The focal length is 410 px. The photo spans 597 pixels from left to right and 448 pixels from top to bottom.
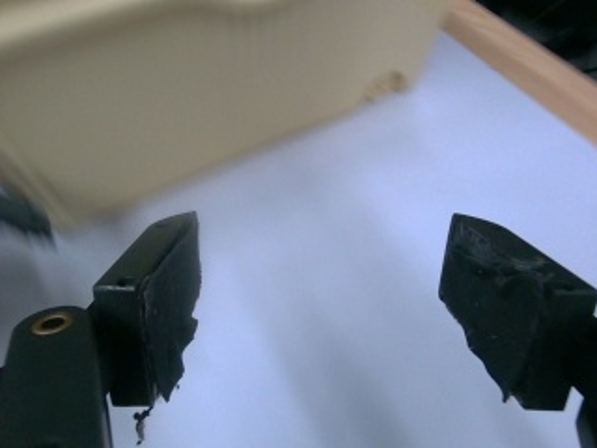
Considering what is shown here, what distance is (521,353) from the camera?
0.074 metres

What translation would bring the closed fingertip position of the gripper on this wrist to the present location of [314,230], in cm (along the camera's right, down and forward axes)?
(0.7, -0.2, 18.1)

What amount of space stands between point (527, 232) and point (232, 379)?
0.738ft

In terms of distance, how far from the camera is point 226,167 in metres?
0.319

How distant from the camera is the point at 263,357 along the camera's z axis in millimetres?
247

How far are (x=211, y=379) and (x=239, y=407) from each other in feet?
0.077

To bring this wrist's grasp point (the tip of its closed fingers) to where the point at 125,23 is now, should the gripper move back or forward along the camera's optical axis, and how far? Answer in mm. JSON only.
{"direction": "forward", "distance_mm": 67}

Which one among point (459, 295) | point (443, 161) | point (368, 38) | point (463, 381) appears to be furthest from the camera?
point (443, 161)

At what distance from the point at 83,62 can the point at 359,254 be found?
0.199 metres

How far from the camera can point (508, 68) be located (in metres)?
0.386

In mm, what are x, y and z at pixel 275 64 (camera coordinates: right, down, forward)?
(-15, -99, 250)

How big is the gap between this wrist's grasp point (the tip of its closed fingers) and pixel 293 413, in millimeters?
156

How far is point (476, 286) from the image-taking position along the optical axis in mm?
88

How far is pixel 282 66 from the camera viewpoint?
10.06 inches

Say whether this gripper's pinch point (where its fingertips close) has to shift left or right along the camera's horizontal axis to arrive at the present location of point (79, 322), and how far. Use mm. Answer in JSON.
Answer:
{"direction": "left", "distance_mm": 40}

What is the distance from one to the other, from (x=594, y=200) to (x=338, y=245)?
0.635 feet

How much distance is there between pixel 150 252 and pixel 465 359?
22.6 cm

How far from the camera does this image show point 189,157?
0.921 feet

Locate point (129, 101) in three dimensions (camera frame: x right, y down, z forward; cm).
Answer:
(-9.2, -6.7, 21.6)

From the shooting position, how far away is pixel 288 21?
228 millimetres

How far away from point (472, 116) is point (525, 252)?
30.6 cm

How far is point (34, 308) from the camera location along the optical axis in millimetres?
261

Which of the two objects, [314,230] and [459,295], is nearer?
[459,295]

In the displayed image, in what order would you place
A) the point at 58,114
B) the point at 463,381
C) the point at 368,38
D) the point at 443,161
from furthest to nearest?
1. the point at 443,161
2. the point at 368,38
3. the point at 463,381
4. the point at 58,114

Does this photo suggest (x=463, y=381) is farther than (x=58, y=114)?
Yes

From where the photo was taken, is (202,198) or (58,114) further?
(202,198)

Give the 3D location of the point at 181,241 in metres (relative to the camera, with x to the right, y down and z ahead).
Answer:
(-0.025, 0.004, 0.085)
